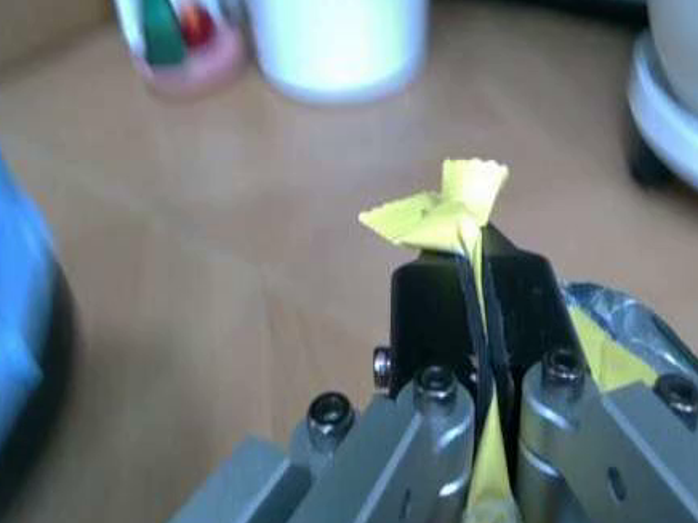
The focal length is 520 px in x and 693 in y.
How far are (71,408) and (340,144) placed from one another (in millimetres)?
463

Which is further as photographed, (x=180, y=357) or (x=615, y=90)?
(x=615, y=90)

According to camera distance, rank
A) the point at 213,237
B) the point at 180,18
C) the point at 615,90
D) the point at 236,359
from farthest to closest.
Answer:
the point at 180,18 → the point at 615,90 → the point at 213,237 → the point at 236,359

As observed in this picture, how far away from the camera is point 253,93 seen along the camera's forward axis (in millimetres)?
983

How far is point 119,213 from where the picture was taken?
30.91 inches

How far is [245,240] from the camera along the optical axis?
71.9cm

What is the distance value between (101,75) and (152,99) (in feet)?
0.54

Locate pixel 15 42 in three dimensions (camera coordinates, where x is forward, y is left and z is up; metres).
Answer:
(1.124, 0.681, 0.338)

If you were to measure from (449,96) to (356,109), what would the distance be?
167mm

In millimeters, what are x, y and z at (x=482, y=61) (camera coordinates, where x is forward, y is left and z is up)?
(992, -263, 296)

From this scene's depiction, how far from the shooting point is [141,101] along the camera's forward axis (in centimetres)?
100.1

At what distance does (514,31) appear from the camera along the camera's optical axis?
3.496ft

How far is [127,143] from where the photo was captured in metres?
0.91

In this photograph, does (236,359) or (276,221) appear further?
(276,221)

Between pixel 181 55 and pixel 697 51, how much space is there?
2.998 ft

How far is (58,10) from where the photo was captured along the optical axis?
117.3cm

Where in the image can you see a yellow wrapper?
(444, 213)

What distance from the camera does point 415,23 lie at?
0.98 metres
